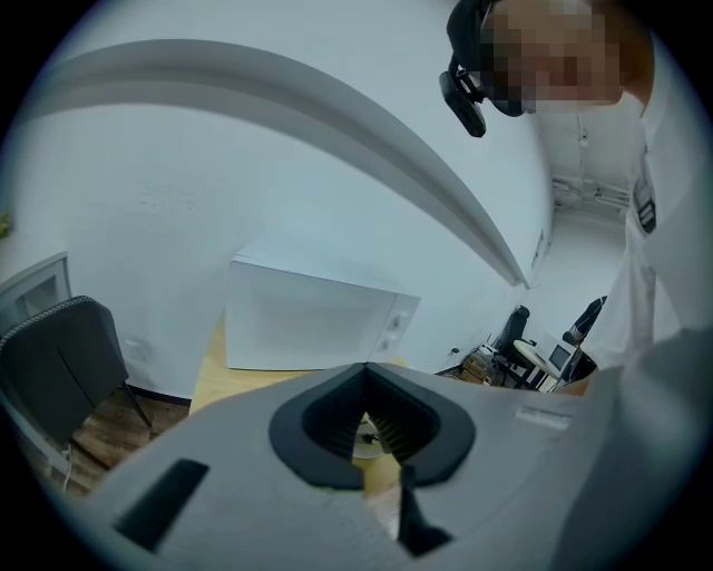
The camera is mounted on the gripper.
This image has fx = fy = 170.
Depth check: which is nearer the camera, the spot at (492,269) or the spot at (387,330)? spot at (387,330)
How far away does the spot at (456,272) sit from the point where this was shot? (in centimeters) A rough figure will do. Just the number. 106
The spot at (253,288) or the spot at (411,197), farther from camera? spot at (411,197)
Please report the distance between the lens and the spot at (479,161). (in centimeters) A rough figure will do. Just the number. 61
I want to know how far the spot at (456,272) is from the spot at (515,248). (in centimeters) A rough figure will do. Just the number. 72
Find the depth of the spot at (515,248). (in centimeters) A rough figure will do. Just the number. 112
